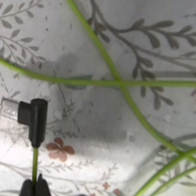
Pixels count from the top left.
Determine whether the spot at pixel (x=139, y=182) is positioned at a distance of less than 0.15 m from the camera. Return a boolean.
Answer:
true
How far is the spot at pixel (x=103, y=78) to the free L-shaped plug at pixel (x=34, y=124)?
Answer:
0.039 m
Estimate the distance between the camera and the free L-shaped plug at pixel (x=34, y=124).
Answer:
0.081 m
